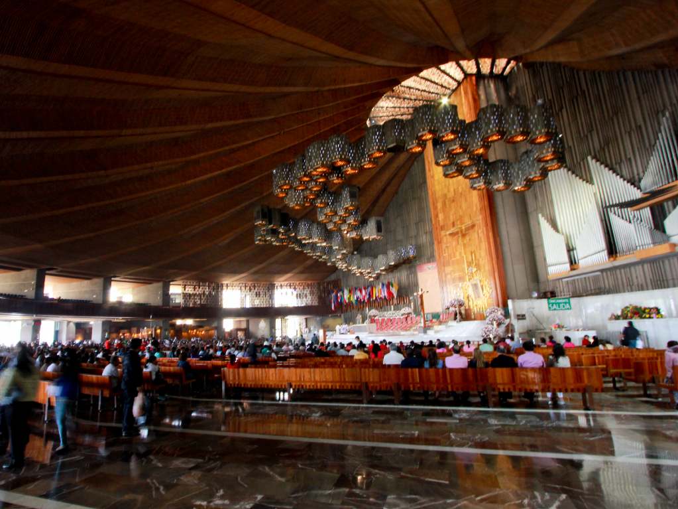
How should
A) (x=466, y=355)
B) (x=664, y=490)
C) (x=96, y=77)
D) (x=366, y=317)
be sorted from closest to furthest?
(x=664, y=490), (x=96, y=77), (x=466, y=355), (x=366, y=317)

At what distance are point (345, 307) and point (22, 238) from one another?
19478 millimetres

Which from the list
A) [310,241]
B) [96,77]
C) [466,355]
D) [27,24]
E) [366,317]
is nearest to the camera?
[27,24]

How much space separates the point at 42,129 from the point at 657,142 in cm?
1467

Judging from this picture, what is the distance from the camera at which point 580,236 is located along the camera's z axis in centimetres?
1193

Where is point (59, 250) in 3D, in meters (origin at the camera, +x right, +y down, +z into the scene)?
(-12.93, -0.18, 18.20)

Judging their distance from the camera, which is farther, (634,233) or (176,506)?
(634,233)

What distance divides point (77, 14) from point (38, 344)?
68.4 feet

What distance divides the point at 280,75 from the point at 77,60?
14.0 feet

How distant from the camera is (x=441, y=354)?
9.41 m

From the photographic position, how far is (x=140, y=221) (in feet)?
53.6

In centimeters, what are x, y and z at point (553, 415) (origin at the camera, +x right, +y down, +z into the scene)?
(288, 216, 527)

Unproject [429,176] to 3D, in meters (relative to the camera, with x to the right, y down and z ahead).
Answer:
(4.59, -3.94, 20.00)

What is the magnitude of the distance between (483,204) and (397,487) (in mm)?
14871

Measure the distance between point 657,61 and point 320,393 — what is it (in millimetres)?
11553

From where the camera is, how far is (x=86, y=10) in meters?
6.62

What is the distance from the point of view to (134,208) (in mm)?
15500

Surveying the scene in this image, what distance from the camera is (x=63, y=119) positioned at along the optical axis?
356 inches

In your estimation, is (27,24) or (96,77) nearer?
(27,24)

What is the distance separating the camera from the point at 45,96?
330 inches

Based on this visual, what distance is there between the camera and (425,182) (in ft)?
74.0

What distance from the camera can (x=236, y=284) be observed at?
3113cm

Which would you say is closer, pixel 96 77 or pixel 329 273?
pixel 96 77
